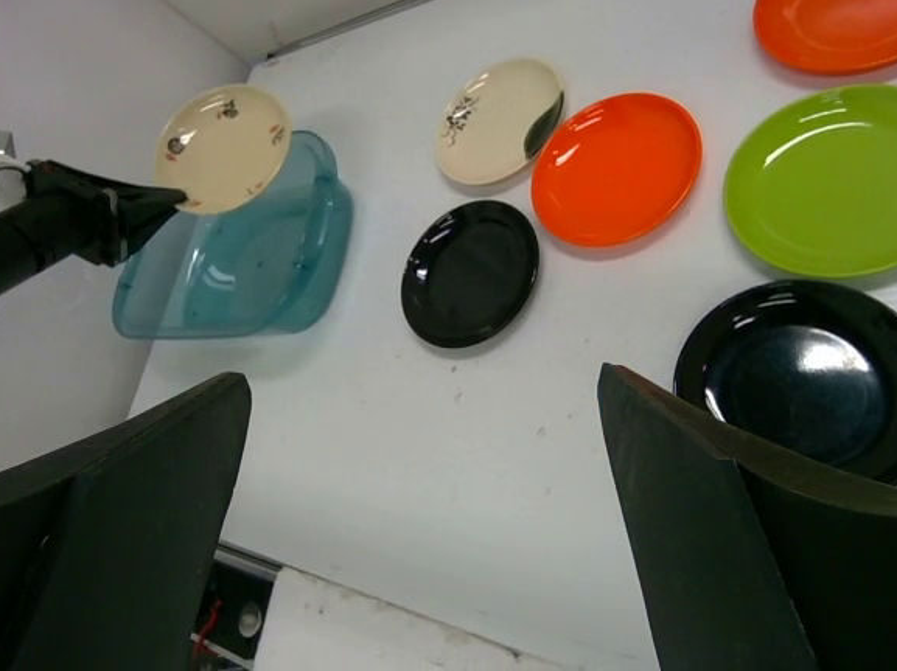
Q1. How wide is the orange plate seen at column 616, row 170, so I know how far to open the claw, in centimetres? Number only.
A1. 14.9

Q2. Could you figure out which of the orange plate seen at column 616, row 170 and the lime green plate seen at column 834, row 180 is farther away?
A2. orange plate

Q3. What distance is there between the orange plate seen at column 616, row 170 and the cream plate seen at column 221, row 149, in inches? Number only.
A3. 15.3

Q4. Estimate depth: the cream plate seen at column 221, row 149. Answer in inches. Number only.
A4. 24.6

